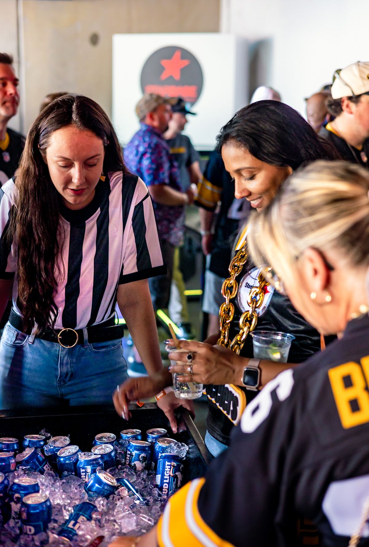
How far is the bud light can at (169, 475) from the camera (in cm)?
131.1
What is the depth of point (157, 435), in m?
1.485
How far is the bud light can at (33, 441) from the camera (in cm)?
141.4
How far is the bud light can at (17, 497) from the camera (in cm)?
116.0
